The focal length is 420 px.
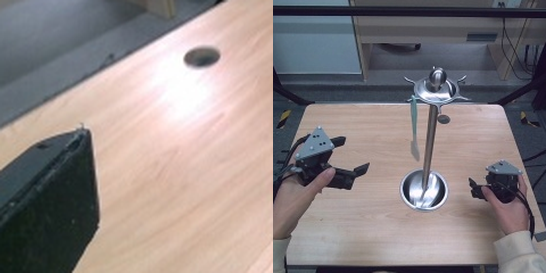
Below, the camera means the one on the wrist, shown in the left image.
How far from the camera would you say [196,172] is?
1.387 feet

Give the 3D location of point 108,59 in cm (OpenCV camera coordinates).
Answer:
(-10.4, -30.8, 174.4)

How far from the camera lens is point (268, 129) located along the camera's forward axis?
0.438 m

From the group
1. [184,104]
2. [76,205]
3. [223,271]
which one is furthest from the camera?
[184,104]

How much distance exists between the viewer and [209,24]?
61.9 cm

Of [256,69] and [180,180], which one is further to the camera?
[256,69]

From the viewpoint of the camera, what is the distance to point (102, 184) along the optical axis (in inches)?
17.45

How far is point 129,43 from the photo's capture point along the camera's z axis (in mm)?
1805

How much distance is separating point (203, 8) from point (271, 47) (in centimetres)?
140.6

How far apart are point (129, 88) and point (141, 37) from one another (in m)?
1.324

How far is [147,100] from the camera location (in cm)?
52.2

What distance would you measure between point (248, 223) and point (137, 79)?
0.863 feet

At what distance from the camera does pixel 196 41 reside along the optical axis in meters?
0.592

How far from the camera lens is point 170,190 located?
41.5cm

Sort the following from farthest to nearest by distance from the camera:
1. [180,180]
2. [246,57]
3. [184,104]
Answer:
[246,57]
[184,104]
[180,180]

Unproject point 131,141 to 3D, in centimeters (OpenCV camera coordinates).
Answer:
(-0.3, 0.5, 47.6)

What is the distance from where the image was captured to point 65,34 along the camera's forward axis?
196.8 cm

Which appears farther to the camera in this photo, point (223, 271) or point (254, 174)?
point (254, 174)

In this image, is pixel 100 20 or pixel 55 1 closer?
pixel 100 20

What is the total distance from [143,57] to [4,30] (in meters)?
1.656

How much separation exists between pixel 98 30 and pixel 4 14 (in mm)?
554

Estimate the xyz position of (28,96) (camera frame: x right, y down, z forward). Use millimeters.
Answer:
(-382, -149, 1676)

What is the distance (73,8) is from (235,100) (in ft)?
5.890
